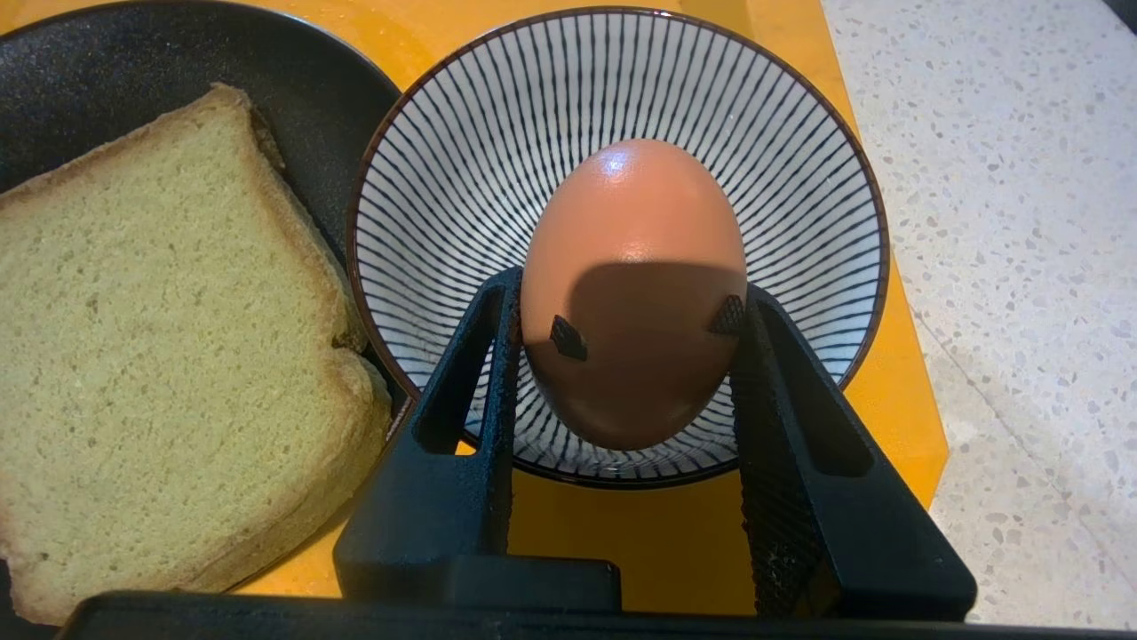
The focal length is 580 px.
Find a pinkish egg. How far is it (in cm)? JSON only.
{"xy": [633, 268], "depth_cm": 9.4}
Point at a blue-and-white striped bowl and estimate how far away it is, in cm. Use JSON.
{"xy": [443, 179], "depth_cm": 14.9}
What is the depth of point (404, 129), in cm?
13.5
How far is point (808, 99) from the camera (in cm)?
13.6
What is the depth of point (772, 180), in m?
0.150
